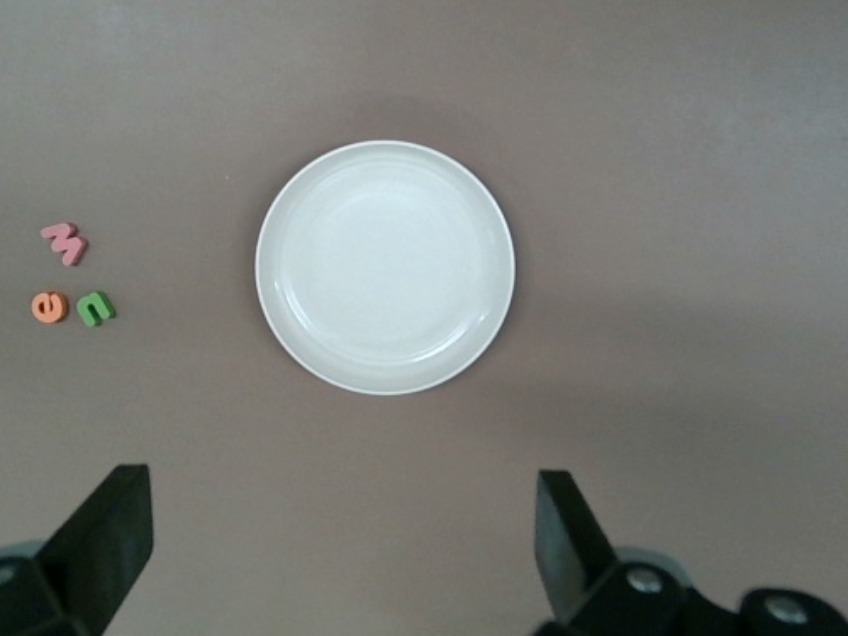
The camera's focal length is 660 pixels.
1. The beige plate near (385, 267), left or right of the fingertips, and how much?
9 mm to the right.
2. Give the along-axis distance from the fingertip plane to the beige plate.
358 mm.
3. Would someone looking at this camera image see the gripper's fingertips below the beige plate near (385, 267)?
Yes.
